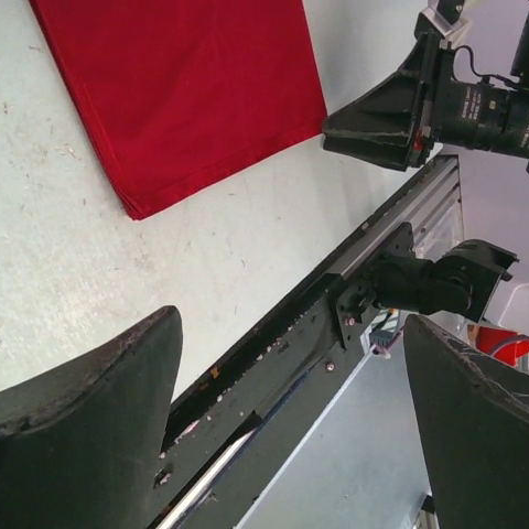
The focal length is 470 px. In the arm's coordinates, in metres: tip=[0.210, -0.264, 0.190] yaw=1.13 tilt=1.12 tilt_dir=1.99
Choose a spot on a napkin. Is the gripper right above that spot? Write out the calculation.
Napkin: at (180, 88)
Spot straight below the gripper: (27, 274)
Offset right in the picture ≈ 0.106 m
Offset up in the picture ≈ 0.117 m
Picture right, in the arm's axes = (cos(yaw), sin(yaw)) = (cos(1.13), sin(1.13)) = (0.427, 0.904)
Picture up, in the arm's axes = (-sin(yaw), cos(yaw)) = (-0.904, 0.427)
Move = offset right × picture right + offset up × picture up = 0.106 × (0.427, 0.904) + 0.117 × (-0.904, 0.427) = (-0.061, 0.146) m
New position = tip + move = (0.210, -0.264) + (-0.061, 0.146) = (0.149, -0.118) m
Length of the move = √((-0.061)² + 0.146²) = 0.158 m
Lined up (within 0.02 m)? 0.158 ≥ 0.02, so no
